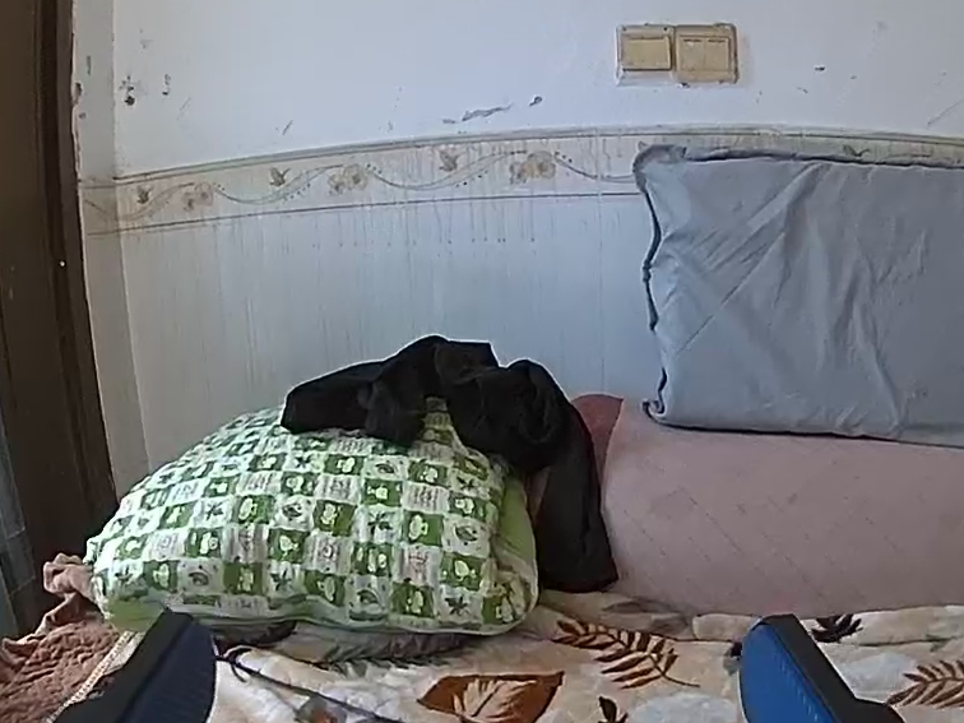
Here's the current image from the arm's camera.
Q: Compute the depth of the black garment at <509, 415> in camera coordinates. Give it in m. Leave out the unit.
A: 0.951
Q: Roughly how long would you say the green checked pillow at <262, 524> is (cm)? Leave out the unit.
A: 49.7
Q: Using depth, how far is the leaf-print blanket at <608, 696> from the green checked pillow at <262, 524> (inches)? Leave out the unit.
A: 16.1
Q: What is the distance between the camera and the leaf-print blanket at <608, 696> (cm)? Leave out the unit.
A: 74.4
